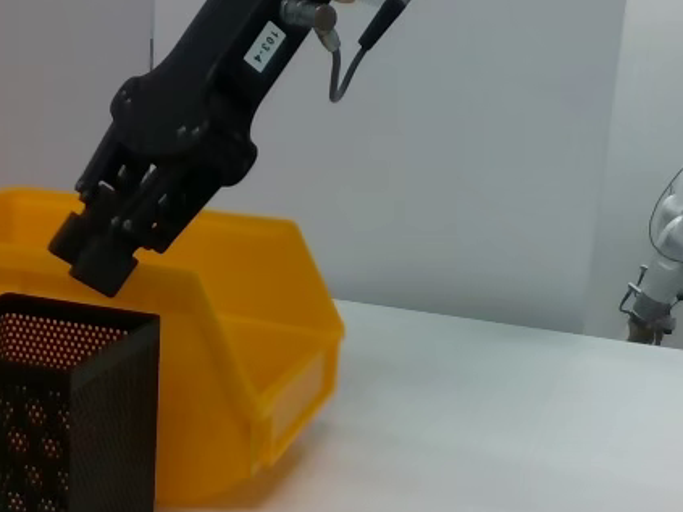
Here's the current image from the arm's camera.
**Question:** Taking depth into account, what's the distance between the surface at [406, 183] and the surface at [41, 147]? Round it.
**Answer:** 31cm

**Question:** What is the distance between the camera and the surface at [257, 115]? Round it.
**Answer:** It's about 88cm away.

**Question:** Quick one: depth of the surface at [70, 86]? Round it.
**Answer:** About 76cm.

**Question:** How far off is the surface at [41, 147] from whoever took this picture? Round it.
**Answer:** Depth: 73cm.

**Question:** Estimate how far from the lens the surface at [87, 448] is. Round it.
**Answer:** I'd estimate 36cm.

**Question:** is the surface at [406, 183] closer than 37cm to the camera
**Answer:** No

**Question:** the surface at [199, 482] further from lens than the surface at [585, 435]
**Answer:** No

